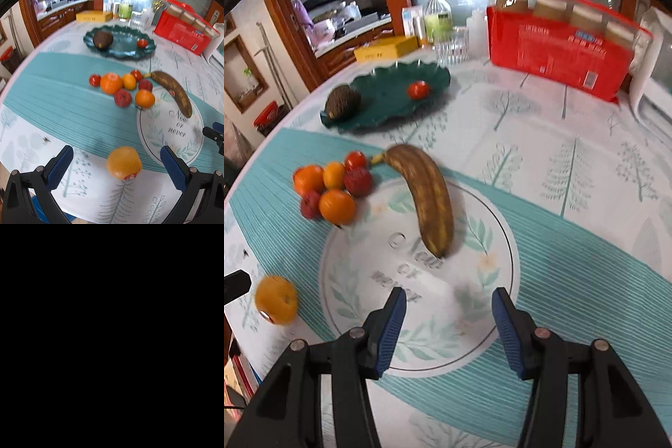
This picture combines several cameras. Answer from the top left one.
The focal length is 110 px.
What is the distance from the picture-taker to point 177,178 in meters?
0.065

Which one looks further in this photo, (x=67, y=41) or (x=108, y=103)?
(x=67, y=41)

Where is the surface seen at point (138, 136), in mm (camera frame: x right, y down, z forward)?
(51, 47, 194)

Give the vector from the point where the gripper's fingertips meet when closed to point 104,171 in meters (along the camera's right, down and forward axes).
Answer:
(-0.018, 0.063, 0.036)

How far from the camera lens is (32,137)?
0.578 feet

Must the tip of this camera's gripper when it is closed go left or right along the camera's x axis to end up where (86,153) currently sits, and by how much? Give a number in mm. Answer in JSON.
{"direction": "left", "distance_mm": 50}

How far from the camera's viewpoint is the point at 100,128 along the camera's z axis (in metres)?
0.195

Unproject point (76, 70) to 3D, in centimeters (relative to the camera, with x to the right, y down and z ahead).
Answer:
(-9.2, -10.7, 24.9)

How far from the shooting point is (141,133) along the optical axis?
0.197m

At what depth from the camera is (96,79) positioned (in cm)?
21.4

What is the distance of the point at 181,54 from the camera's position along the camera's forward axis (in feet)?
1.116

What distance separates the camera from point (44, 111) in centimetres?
20.1

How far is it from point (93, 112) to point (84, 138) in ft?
0.180

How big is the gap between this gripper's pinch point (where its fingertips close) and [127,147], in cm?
3.0

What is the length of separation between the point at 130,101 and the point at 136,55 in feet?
0.491

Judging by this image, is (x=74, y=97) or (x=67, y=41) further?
(x=67, y=41)

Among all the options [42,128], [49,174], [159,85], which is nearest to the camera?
[49,174]

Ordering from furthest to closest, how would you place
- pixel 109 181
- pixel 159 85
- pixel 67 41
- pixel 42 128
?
pixel 67 41
pixel 159 85
pixel 42 128
pixel 109 181

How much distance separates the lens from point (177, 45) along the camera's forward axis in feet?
1.223

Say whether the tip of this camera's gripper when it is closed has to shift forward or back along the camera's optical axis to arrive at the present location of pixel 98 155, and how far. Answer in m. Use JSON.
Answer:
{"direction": "forward", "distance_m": 0.048}

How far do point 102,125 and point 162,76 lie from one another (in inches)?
7.15

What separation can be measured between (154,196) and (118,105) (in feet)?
0.648

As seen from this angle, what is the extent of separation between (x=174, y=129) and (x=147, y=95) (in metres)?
0.101

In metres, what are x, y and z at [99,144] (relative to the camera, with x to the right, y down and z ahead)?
(-0.022, 0.059, 0.184)

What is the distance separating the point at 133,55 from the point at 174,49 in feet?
0.857

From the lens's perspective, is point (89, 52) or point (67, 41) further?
point (67, 41)

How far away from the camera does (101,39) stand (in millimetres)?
240
